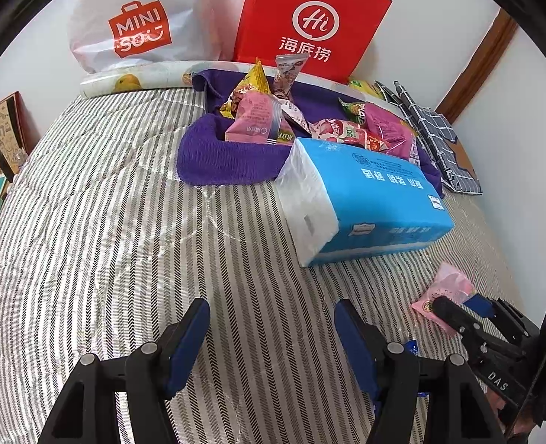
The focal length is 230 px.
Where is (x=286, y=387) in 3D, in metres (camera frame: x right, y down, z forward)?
(0.008, 0.097, 0.110)

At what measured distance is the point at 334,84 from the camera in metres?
0.349

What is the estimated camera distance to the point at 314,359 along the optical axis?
0.124 meters

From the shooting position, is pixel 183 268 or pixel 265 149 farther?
pixel 265 149

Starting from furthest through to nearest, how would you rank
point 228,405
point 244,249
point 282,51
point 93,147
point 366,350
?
point 282,51 > point 93,147 > point 244,249 > point 228,405 > point 366,350

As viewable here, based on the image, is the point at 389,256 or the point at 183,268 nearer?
the point at 183,268

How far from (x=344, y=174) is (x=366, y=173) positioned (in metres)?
0.023

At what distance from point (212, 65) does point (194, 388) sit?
1.227 ft

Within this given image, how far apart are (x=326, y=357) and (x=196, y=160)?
0.566ft

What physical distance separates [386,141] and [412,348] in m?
0.248

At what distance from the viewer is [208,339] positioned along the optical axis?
4.59 inches

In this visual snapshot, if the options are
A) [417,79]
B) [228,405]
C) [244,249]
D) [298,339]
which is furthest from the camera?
[417,79]

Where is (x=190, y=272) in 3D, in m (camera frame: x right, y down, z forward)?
(-0.054, 0.032, 0.140)

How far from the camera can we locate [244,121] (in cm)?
18.2

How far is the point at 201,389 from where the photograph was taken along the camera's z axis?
97mm

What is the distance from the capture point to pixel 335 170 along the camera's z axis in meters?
0.146

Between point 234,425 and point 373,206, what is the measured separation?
0.519ft

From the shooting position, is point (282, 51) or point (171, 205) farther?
point (282, 51)

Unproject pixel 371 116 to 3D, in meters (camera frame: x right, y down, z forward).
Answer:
(0.133, -0.148, 0.271)

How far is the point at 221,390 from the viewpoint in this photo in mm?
100

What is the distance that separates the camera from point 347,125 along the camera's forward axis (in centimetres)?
25.7

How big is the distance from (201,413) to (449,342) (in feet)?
0.760

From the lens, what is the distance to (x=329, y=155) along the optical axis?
15.5 centimetres
